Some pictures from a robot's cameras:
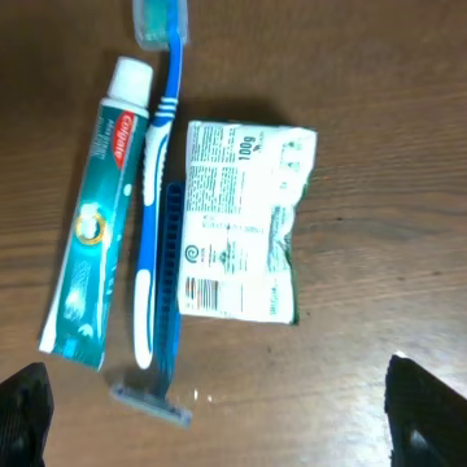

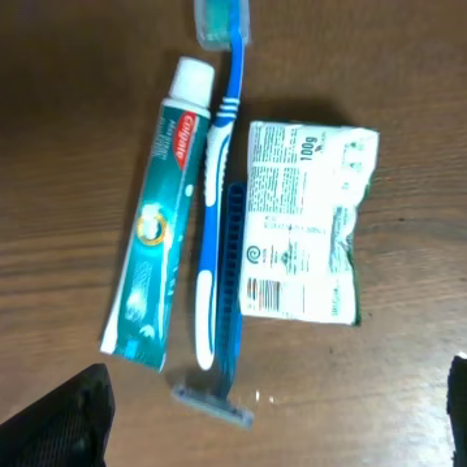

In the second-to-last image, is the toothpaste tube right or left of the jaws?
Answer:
left
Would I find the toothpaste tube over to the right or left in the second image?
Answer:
left
